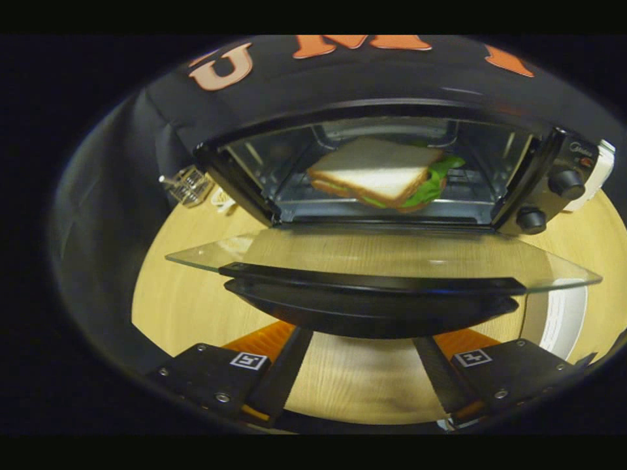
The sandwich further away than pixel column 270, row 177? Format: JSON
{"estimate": false}
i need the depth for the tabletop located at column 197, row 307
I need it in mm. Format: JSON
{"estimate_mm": 304}
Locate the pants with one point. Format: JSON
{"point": null}
